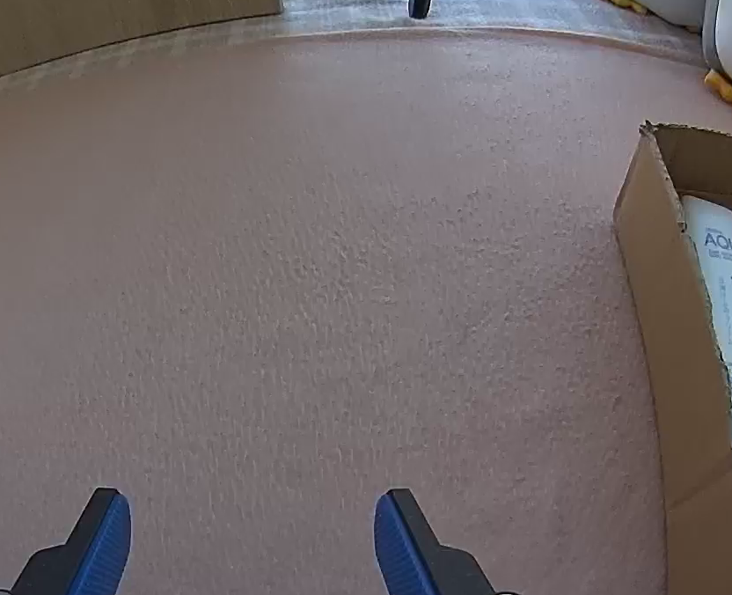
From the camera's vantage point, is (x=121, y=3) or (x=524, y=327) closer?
(x=524, y=327)

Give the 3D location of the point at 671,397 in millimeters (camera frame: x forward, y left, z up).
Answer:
(194, -127, -35)

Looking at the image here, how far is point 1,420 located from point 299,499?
15.6 centimetres

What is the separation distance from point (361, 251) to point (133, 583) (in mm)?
181

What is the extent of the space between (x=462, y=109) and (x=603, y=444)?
21.2cm

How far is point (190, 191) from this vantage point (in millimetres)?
294

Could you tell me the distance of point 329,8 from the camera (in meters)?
0.41

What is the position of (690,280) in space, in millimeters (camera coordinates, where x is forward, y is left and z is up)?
(179, -123, 10)

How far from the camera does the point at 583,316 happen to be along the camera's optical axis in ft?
0.78

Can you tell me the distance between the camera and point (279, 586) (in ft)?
0.59

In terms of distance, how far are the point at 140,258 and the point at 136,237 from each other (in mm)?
16

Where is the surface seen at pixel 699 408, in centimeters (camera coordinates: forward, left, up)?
(16.8, -12.4, -3.5)

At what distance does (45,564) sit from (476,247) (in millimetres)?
229

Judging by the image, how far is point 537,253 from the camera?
0.26m

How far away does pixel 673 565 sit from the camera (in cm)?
16.9

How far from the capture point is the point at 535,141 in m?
0.30

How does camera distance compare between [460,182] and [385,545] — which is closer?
[385,545]

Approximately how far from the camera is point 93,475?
8.00 inches

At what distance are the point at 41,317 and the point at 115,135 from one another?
5.84 inches

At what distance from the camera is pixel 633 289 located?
0.790 ft

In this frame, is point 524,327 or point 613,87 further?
point 613,87

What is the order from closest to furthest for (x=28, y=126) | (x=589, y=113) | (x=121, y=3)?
(x=589, y=113)
(x=28, y=126)
(x=121, y=3)

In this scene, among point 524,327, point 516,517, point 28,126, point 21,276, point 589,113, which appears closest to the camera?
point 516,517
